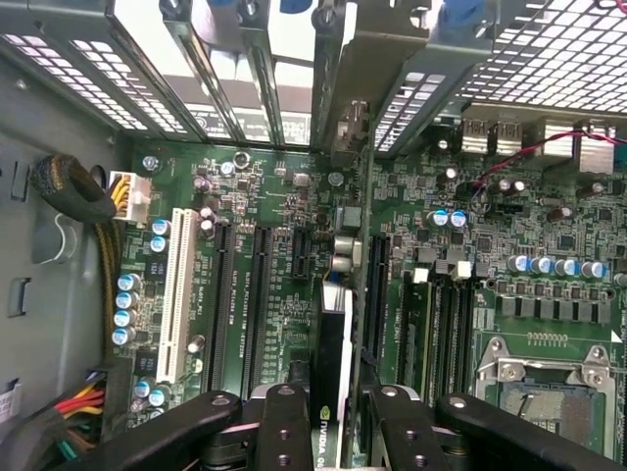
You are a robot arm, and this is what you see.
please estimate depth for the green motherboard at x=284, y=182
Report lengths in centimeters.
Roughly 20.8 centimeters
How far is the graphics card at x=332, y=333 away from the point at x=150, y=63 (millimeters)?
Roughly 107 millimeters
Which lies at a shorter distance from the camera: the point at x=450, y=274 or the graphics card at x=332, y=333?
The graphics card at x=332, y=333
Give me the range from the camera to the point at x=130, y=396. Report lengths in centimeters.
Roughly 19.3 centimeters
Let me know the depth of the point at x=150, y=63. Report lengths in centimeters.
Roughly 12.6 centimeters
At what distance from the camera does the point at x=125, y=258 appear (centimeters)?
Roughly 20.2 centimeters
